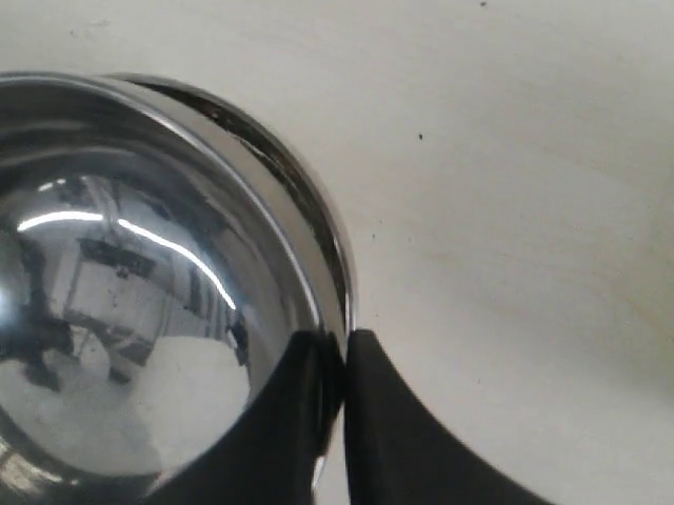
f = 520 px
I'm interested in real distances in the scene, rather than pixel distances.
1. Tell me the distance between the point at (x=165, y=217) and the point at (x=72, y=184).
Around 28 mm.
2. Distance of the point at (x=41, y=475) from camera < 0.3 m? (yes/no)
Yes.
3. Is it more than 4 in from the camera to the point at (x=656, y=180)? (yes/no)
Yes.
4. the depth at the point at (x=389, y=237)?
Somewhere near 216 mm.
